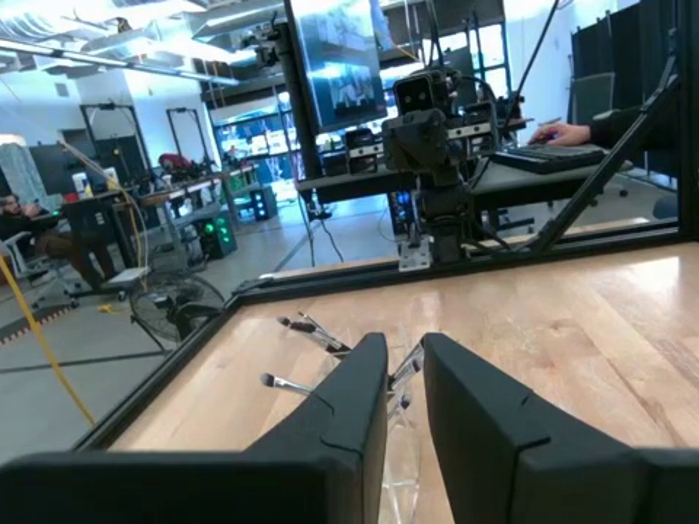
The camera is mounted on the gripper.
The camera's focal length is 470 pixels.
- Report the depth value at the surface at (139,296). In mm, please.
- Around 2849 mm.
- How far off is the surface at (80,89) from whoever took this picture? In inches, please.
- I'd say 197.4 in.
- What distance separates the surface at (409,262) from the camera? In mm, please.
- About 803 mm.
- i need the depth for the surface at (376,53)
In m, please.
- Roughly 1.435 m.
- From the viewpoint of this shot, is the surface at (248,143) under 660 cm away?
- yes
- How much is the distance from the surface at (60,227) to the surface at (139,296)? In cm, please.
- 192.0 cm or so.
